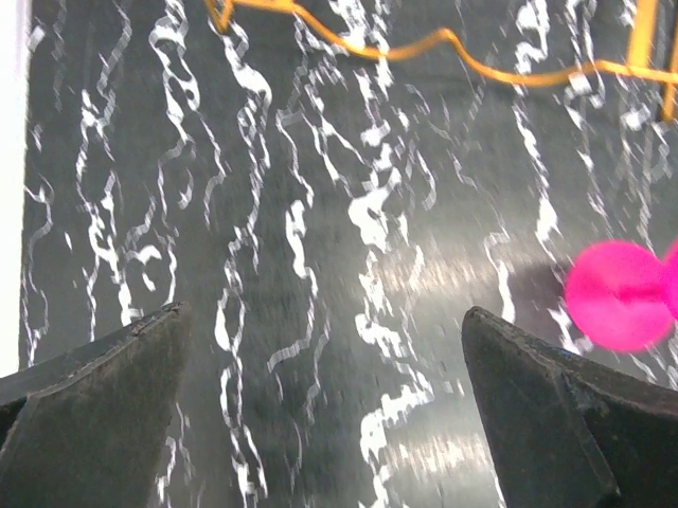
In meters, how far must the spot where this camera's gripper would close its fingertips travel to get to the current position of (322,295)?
0.173

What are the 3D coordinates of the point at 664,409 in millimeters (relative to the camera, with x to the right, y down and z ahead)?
(48, 23, 67)

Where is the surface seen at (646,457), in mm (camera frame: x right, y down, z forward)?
(43, 28, 63)

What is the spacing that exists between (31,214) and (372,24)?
294 millimetres

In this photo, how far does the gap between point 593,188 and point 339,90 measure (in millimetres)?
198

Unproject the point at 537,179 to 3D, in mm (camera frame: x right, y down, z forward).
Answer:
(142, -54, 330)

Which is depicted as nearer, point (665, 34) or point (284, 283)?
point (284, 283)

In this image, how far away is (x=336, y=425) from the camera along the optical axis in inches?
12.15

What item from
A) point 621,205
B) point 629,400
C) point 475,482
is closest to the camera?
point 629,400

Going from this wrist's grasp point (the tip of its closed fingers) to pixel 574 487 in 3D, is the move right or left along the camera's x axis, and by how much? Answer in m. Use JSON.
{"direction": "right", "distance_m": 0.047}

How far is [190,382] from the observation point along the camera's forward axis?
1.033ft

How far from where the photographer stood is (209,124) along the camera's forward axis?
34.2 centimetres

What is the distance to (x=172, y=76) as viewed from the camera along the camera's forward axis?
1.144 feet

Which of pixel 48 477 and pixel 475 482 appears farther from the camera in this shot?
pixel 475 482

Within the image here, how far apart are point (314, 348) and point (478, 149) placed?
0.608 ft

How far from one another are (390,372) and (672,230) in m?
0.222

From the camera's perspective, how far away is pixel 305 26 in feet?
1.156

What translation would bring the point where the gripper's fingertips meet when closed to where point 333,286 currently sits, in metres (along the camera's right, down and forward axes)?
(0.001, 0.004, 0.173)

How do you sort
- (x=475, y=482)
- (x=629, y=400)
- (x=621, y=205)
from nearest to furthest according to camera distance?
(x=629, y=400) < (x=475, y=482) < (x=621, y=205)

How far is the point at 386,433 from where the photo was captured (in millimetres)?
307

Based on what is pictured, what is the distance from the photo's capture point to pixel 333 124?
1.116ft

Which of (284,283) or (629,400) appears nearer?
(629,400)

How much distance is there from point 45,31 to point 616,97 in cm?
44.2

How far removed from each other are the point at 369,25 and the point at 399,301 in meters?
0.211

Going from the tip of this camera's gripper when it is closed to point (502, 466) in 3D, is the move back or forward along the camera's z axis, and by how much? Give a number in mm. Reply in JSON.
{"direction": "back", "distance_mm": 34}

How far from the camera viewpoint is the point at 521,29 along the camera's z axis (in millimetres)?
348

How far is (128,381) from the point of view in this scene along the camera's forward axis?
0.104 metres
